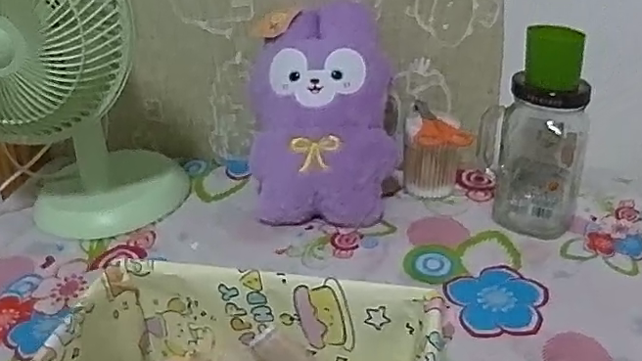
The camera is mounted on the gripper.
what depth is the purple plush bunny at
I need it in centimetres. Just the number.
53.4
